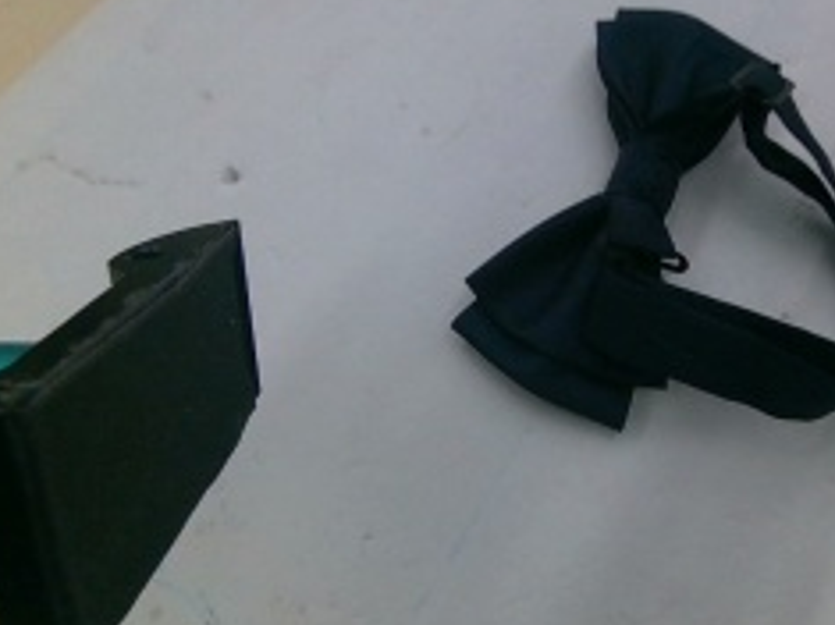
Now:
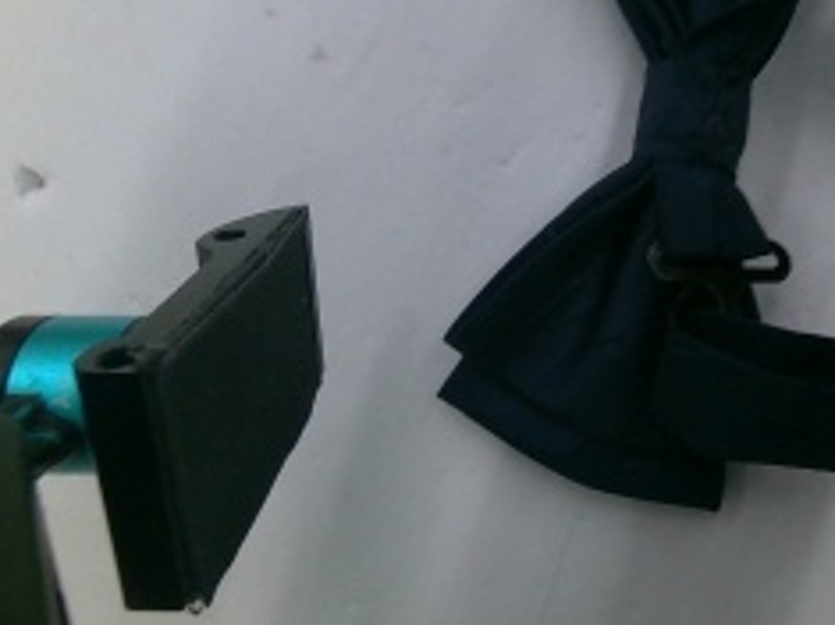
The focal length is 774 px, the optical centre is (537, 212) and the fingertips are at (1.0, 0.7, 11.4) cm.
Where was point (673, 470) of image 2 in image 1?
[599, 391]
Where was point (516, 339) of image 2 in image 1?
[509, 291]
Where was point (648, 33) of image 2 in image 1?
[622, 131]
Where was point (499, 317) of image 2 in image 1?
[499, 275]
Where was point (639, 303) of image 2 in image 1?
[590, 275]
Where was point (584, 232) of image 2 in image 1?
[561, 230]
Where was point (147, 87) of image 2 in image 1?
[318, 136]
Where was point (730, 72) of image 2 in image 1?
[664, 152]
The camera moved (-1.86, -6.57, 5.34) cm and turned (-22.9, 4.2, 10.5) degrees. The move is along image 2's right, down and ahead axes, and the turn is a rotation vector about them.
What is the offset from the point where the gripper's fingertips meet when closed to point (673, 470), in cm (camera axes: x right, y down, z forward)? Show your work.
Match in image 1: (599, 391)
Lens distortion: small
Corrected for the turn = (599, 391) rotated by (22.9, -4.2, -10.5) degrees = (544, 70)
Parallax in y = 70 - 470 = -400 px
Pixels from centre = 70 - 212 = -142 px
Depth = (focal length · move down - pixels from centre · move ahead) / parallax = (774 · (-6.57) - (-142) · 5.34) / (-400) = (-5085.18 - (-758.28)) / (-400) = -4326.9 / (-400) = 10.8 cm
Right of the camera = (x - centre x) · depth / focal length = (673 - 537) · 10.8 / 774 = 1.9 cm
Down from the camera = (y - centre y) · depth / focal length = (470 - 212) · 10.8 / 774 = 3.6 cm
Offset = (right, down, depth) - fingertips = (1.9, 3.6, 10.8) - (1.0, 0.7, 11.4) = (0.9, 2.9, -0.6) cm
Is that point where the fingertips would close? no
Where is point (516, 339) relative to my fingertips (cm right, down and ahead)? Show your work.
Match in image 1: (509, 291)
Lens distortion: small
Corrected for the turn = (509, 291) rotated by (22.9, -4.2, -10.5) degrees = (435, -15)
Parallax in y = -15 - 339 = -354 px
Pixels from centre = -15 - 212 = -227 px
Depth = (focal length · move down - pixels from centre · move ahead) / parallax = (774 · (-6.57) - (-227) · 5.34) / (-354) = (-5085.18 - (-1212.18)) / (-354) = -3873 / (-354) = 10.9 cm
Right of the camera = (x - centre x) · depth / focal length = (516 - 537) · 10.9 / 774 = -0.3 cm
Down from the camera = (y - centre y) · depth / focal length = (339 - 212) · 10.9 / 774 = 1.8 cm
Offset = (right, down, depth) - fingertips = (-0.3, 1.8, 10.9) - (1.0, 0.7, 11.4) = (-1.3, 1.1, -0.5) cm
Is that point where the fingertips would close? yes
